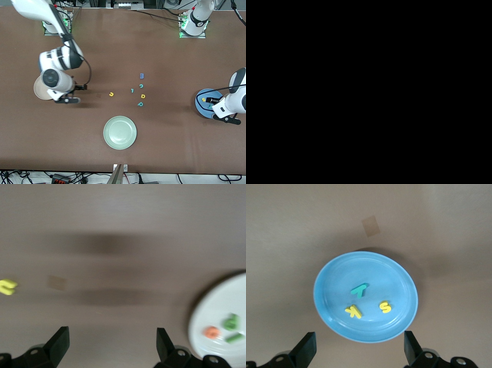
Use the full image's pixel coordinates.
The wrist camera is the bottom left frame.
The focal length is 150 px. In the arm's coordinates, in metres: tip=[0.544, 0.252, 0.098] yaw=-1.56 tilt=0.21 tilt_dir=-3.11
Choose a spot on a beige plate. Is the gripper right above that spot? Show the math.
Beige plate: pixel (215, 310)
Spot straight below the gripper: (116, 292)
Offset right in the image ≈ 0.178 m
Offset up in the image ≈ -0.037 m
Image right, in the arm's axes = (cos(yaw), sin(yaw)) = (cos(-1.56), sin(-1.56)) = (0.011, -1.000)
Image up, in the arm's axes = (-sin(yaw), cos(yaw)) = (1.000, 0.011)
Move = offset right × image right + offset up × image up = 0.178 × (0.011, -1.000) + (-0.037) × (1.000, 0.011) = (-0.035, -0.178) m
Goal = tip + move = (0.544, 0.252) + (-0.035, -0.178) = (0.509, 0.074) m
Length of the move = √((-0.035)² + (-0.178)²) = 0.181 m
Lined up (within 0.02 m)? 0.181 ≥ 0.02, so no
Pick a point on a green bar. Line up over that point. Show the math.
Green bar: pixel (234, 338)
Spot straight below the gripper: (116, 292)
Offset right in the image ≈ 0.226 m
Offset up in the image ≈ -0.097 m
Image right, in the arm's axes = (cos(yaw), sin(yaw)) = (cos(-1.56), sin(-1.56)) = (0.011, -1.000)
Image up, in the arm's axes = (-sin(yaw), cos(yaw)) = (1.000, 0.011)
Move = offset right × image right + offset up × image up = 0.226 × (0.011, -1.000) + (-0.097) × (1.000, 0.011) = (-0.095, -0.227) m
Goal = tip + move = (0.544, 0.252) + (-0.095, -0.227) = (0.449, 0.025) m
Length of the move = √((-0.095)² + (-0.227)²) = 0.246 m
Lined up to begin with (within 0.02 m)? 0.246 ≥ 0.02, so no
